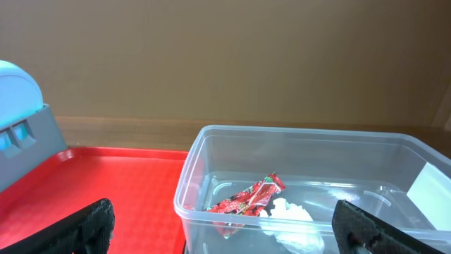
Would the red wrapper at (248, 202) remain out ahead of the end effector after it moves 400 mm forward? no
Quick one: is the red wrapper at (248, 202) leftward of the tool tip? no
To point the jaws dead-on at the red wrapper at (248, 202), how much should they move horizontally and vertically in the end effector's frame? 34 mm right; 161 mm down
